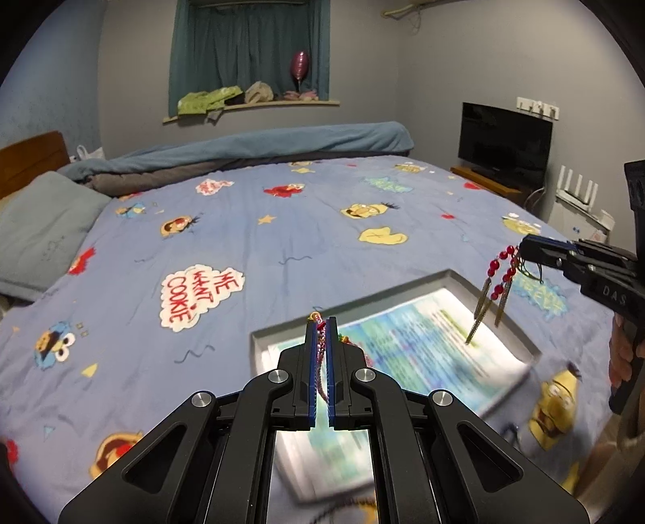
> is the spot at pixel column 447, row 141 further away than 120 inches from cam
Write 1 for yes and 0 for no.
0
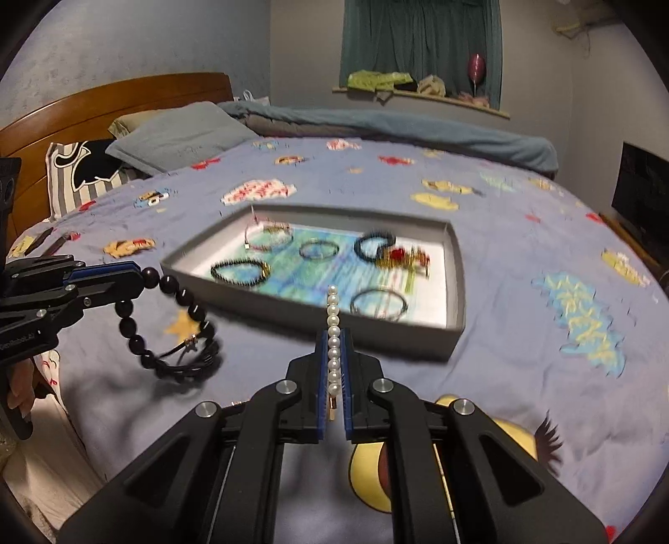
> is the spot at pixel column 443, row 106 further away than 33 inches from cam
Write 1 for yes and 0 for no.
1
